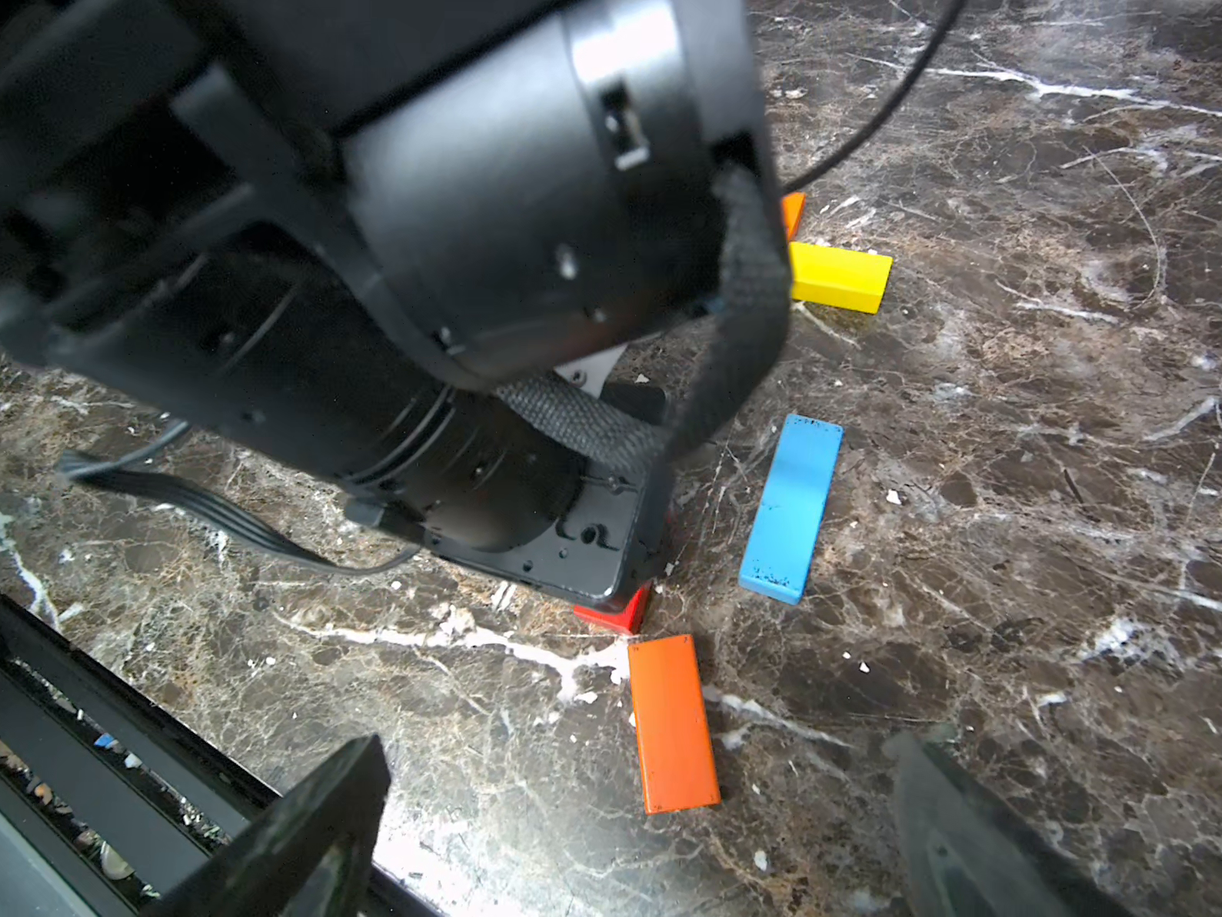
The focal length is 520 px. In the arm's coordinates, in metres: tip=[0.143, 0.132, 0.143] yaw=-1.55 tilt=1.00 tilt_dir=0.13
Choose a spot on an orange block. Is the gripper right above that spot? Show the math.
Orange block: pixel (679, 777)
Going straight down, the gripper lands at: (692, 777)
Gap right in the image ≈ -0.005 m
Gap up in the image ≈ 0.000 m
Image right, in the arm's axes = (cos(yaw), sin(yaw)) = (cos(-1.55), sin(-1.55)) = (0.021, -1.000)
Image up, in the arm's axes = (-sin(yaw), cos(yaw)) = (1.000, 0.021)
Move = gap right × image right + gap up × image up = -0.005 × (0.021, -1.000) + 0.000 × (1.000, 0.021) = (0.000, 0.005) m
Goal = tip + move = (0.143, 0.132) + (0.000, 0.005) = (0.143, 0.137) m
Length of the move = √(0.000² + 0.005²) = 0.005 m
Lined up (within 0.02 m)? 0.005 < 0.02, so yes
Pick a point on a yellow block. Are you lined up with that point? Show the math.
Yellow block: pixel (838, 277)
Going straight down, the gripper lands at: (692, 777)
Gap right in the image ≈ 0.097 m
Gap up in the image ≈ 0.237 m
Image right, in the arm's axes = (cos(yaw), sin(yaw)) = (cos(-1.55), sin(-1.55)) = (0.021, -1.000)
Image up, in the arm's axes = (-sin(yaw), cos(yaw)) = (1.000, 0.021)
Move = gap right × image right + gap up × image up = 0.097 × (0.021, -1.000) + 0.237 × (1.000, 0.021) = (0.239, -0.092) m
Goal = tip + move = (0.143, 0.132) + (0.239, -0.092) = (0.382, 0.040) m
Length of the move = √(0.239² + (-0.092)²) = 0.256 m
Lined up (within 0.02 m)? 0.256 ≥ 0.02, so no
